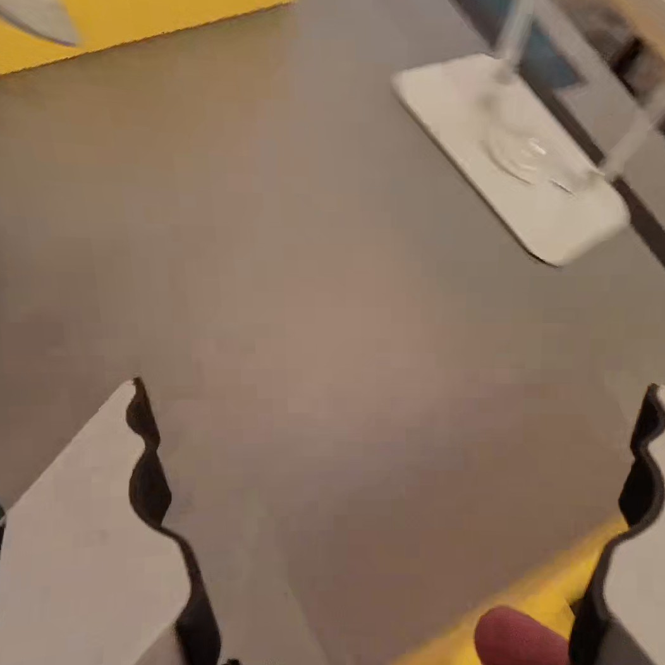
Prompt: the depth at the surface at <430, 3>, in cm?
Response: 60.0 centimeters

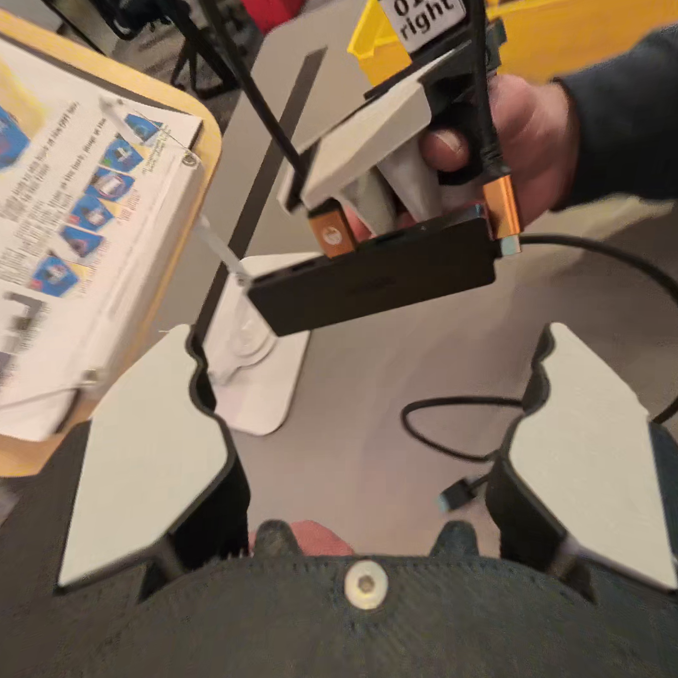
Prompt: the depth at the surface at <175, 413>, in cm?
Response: 8.5 centimeters

